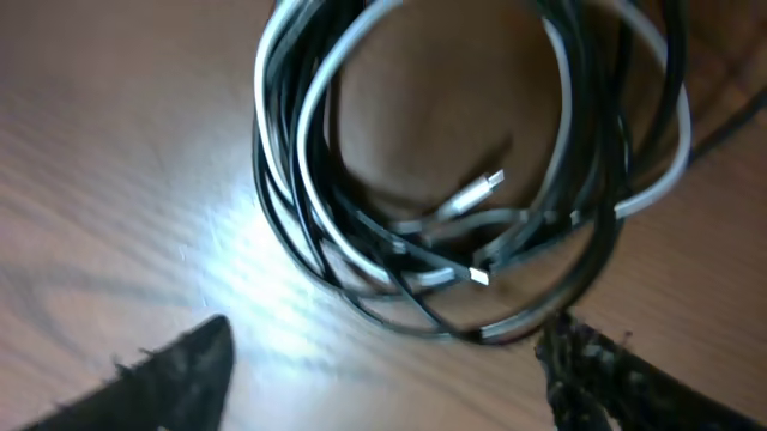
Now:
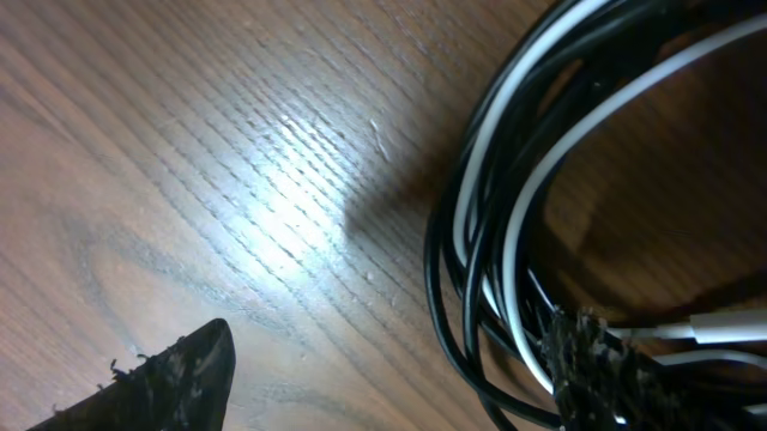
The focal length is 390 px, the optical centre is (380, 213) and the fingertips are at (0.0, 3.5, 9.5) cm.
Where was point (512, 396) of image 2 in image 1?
[369, 297]
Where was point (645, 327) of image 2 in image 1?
[429, 214]
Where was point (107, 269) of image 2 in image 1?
[52, 303]
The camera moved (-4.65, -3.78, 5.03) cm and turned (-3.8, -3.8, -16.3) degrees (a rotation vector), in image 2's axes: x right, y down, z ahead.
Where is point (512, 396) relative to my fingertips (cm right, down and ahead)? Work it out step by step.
In image 1: (369, 297)
Lens distortion: small
With the camera's turn undone = (369, 297) rotated by (3.8, 3.8, 16.3) degrees = (375, 268)
Disparity in x = 375 − 512 = -137 px
Pixels from centre = 375 − 380 = -5 px
Depth = (focal length × move right − pixels from centre × move ahead) ÷ disparity = (390 × (-4.65) − (-5) × 5.03) ÷ (-137) = (-1813.5 − (-25.15)) ÷ (-137) = -1788.35 ÷ (-137) = 13.1 cm
Right of the camera = (x − centre x) × depth ÷ focal length = (512 − 380) × 13.1 ÷ 390 = 4.4 cm
Down from the camera = (y − centre y) × depth ÷ focal length = (396 − 213) × 13.1 ÷ 390 = 6.1 cm
Offset = (right, down, depth) − fingertips = (4.4, 6.1, 13.1) − (0.0, 3.5, 9.5) = (4.4, 2.6, 3.6) cm
Between the fingers? no
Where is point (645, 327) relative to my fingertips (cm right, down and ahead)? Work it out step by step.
In image 1: (429, 214)
Lens distortion: small
With the camera's turn undone = (429, 214) rotated by (3.8, 3.8, 16.3) degrees = (457, 206)
Disparity in x = 457 − 645 = -188 px
Pixels from centre = 457 − 380 = 77 px
Depth = (focal length × move right − pixels from centre × move ahead) ÷ disparity = (390 × (-4.65) − 77 × 5.03) ÷ (-188) = (-1813.5 − 387.31) ÷ (-188) = -2200.81 ÷ (-188) = 11.7 cm
Right of the camera ≈ 8.1 cm
Down from the camera ≈ 3.5 cm
Offset = (right, down, depth) − fingertips = (8.1, 3.5, 11.7) − (0.0, 3.5, 9.5) = (8.1, 0.0, 2.2) cm
Between the fingers? no
